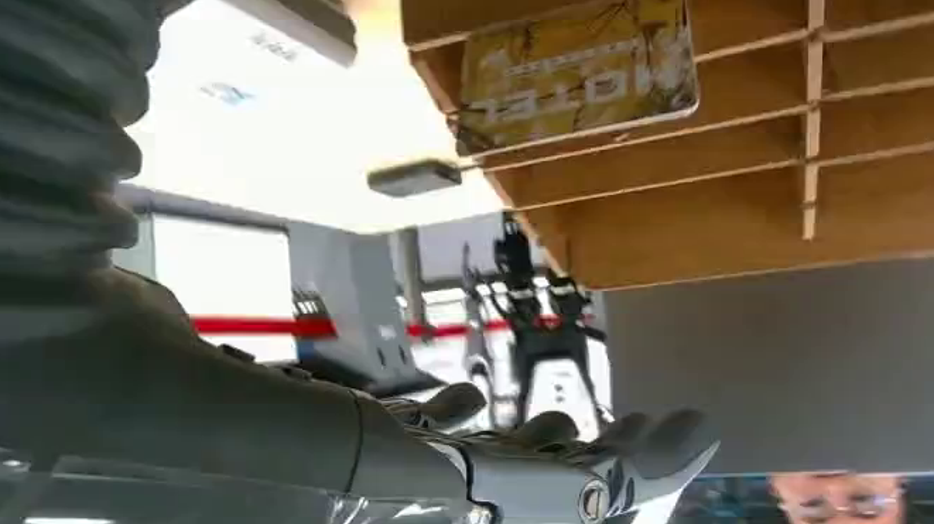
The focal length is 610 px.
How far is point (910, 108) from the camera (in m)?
0.187
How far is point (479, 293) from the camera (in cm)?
247.6
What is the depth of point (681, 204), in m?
0.257
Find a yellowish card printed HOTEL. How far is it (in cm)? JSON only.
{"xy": [578, 67], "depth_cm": 13.6}
